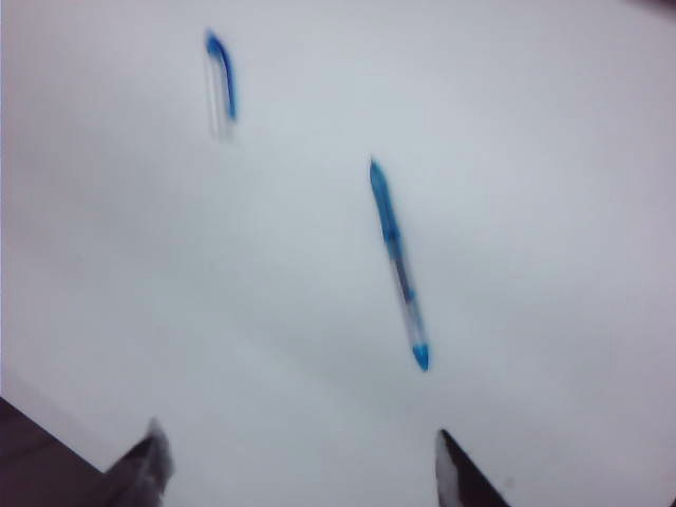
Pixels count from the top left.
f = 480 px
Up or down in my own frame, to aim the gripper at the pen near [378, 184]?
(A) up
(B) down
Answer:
(B)
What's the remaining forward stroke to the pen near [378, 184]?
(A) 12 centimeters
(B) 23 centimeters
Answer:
(B)
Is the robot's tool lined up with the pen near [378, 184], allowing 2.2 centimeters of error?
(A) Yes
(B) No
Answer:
(B)
